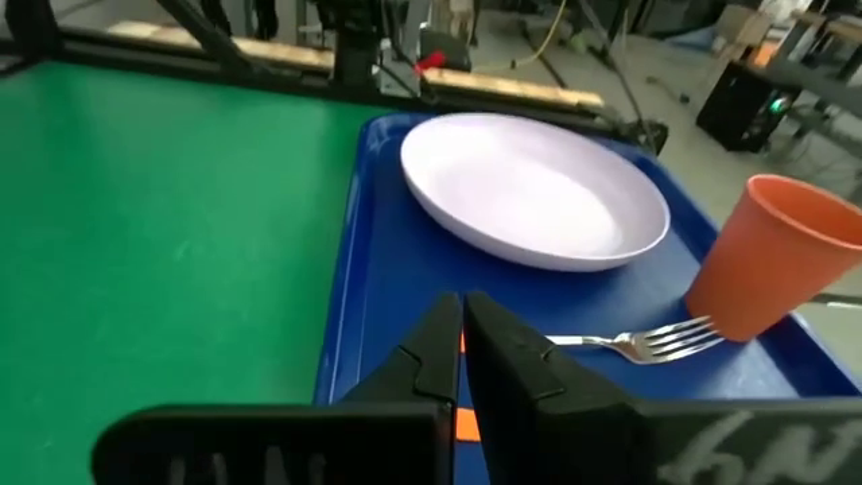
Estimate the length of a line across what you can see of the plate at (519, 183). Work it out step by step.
True size: about 23.1 cm
Edges: (402, 156), (666, 232)
Size in the image = sqrt((666 - 402)^2 + (232 - 156)^2) = 275 px
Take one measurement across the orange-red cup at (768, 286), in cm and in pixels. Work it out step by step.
True size: about 11.9 cm
Edges: (739, 341), (821, 190)
Size in the image = sqrt((821 - 739)^2 + (341 - 190)^2) = 172 px
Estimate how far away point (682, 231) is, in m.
0.429
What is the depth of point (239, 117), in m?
0.469
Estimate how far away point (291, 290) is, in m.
0.295
